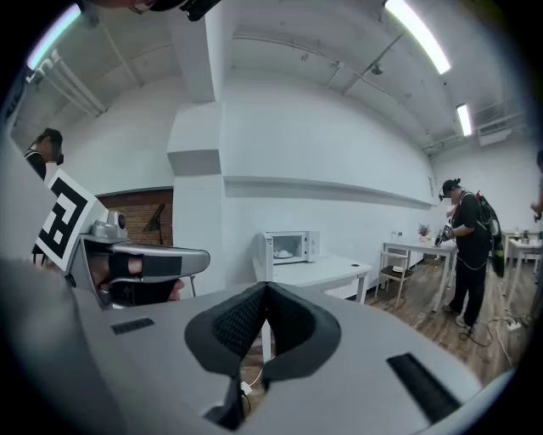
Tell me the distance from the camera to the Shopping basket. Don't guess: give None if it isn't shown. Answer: None
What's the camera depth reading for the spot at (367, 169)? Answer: About 1.324 m
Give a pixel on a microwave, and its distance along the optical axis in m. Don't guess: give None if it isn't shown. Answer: (291, 247), 1.143 m
